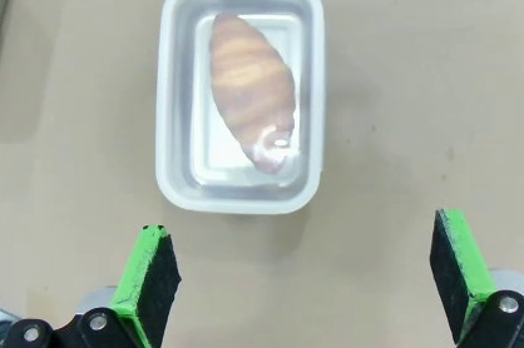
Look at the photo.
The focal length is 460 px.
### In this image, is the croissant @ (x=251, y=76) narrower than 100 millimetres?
Yep

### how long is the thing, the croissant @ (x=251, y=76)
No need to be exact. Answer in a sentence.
It comes to about 125 millimetres.

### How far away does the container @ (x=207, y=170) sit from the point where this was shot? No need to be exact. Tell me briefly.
Approximately 416 millimetres.

